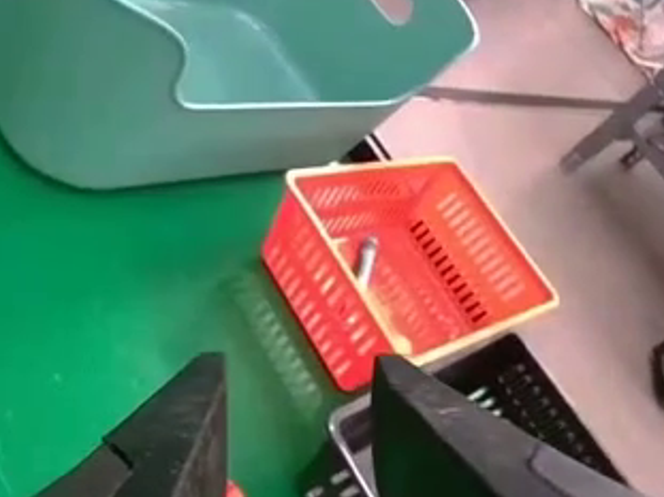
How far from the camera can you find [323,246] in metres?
0.333

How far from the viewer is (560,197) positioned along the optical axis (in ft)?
9.229

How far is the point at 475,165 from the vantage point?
8.457 ft

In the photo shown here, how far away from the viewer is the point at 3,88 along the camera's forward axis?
0.305m

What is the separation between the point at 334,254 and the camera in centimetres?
32.8

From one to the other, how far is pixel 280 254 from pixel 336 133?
89 millimetres

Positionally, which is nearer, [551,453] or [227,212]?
[551,453]

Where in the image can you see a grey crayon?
(366, 263)

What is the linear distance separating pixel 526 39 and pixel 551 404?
3518mm

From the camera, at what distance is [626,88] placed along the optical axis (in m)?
4.050

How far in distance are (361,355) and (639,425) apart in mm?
2087

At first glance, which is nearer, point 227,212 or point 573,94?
point 227,212

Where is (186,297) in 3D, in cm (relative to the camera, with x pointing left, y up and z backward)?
(7.2, -2.4, -33.6)

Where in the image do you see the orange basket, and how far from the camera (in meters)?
(410, 261), 0.456 meters

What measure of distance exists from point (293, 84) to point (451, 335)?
8.29 inches

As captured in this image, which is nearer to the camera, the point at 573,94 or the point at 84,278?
the point at 84,278

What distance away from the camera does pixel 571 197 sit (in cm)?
287.3

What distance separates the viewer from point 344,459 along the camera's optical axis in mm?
263

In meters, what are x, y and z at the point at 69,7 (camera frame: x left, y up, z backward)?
(0.097, 0.089, -0.250)
